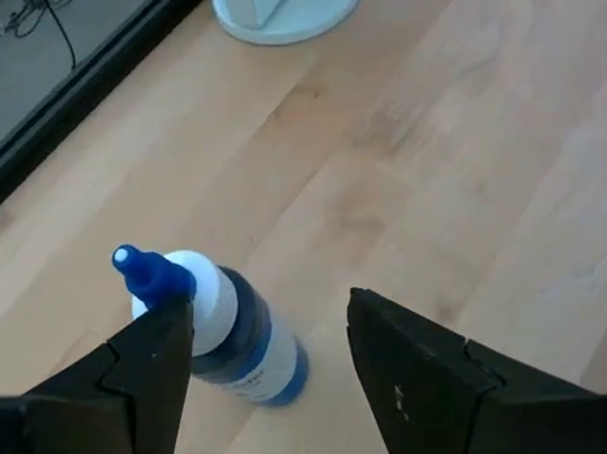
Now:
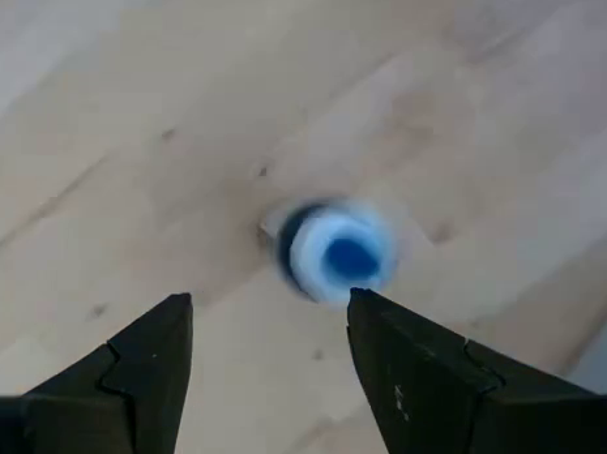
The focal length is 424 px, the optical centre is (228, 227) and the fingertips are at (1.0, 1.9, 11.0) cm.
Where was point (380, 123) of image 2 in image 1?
[326, 229]
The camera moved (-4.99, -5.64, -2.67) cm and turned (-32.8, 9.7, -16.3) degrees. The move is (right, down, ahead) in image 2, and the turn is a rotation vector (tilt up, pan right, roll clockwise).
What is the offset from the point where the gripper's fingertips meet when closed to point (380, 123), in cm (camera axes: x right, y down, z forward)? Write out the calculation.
Same point in image 1: (326, 229)
Lens distortion: small
With the camera's turn undone = (326, 229) rotated by (32.8, -9.7, 16.3) degrees = (294, -13)
Parallax in y = -13 − 123 = -136 px
Pixels from centre = -13 − 227 = -240 px
Depth = (focal length × move down − pixels from centre × move ahead) ÷ parallax = (424 × (-5.64) − (-240) × (-2.67)) ÷ (-136) = (-2391.36 − 640.8) ÷ (-136) = -3032.16 ÷ (-136) = 22.3 cm
Right of the camera = (x − centre x) × depth ÷ focal length = (380 − 228) × 22.3 ÷ 424 = 8.0 cm
Down from the camera = (y − centre y) × depth ÷ focal length = (123 − 227) × 22.3 ÷ 424 = -5.5 cm
Offset = (right, down, depth) − fingertips = (8.0, -5.5, 22.3) − (1.0, 1.9, 11.0) = (7.0, -7.4, 11.3) cm
Would closing now pinch that exact spot? no
